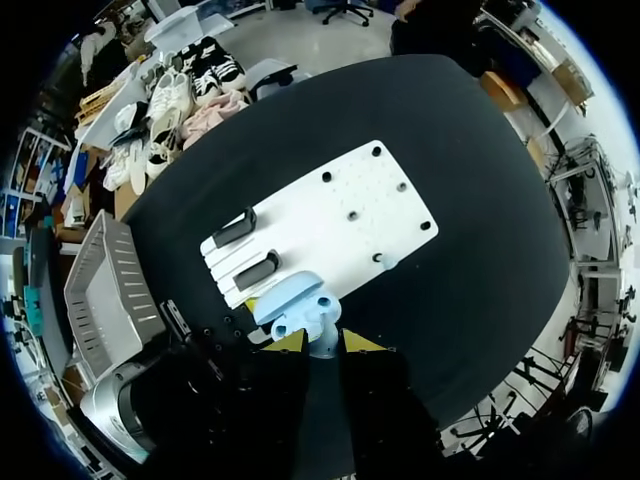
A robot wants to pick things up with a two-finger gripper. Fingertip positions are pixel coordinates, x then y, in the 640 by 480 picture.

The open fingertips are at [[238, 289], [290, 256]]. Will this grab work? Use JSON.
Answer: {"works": false, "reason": "blocked"}

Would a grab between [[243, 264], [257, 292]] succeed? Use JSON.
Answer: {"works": true}

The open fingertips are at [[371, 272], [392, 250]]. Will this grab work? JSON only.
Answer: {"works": true}

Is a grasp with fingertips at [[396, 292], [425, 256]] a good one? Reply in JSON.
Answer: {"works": false, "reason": "misses"}

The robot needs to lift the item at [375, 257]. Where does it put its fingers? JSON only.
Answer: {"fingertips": [[371, 271], [392, 250]]}

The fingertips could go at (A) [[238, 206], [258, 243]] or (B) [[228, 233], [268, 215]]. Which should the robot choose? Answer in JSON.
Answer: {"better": "A", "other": "finger_hits_object"}

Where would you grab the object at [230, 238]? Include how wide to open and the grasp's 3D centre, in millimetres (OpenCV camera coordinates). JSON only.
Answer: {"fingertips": [[233, 217], [248, 245]], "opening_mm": 44, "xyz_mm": [-108, -26, 256]}

